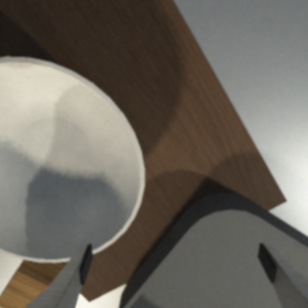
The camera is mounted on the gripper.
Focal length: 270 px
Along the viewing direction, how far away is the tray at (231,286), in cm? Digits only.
27.3
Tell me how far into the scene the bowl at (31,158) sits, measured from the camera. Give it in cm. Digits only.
23.2
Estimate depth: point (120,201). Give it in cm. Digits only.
21.9
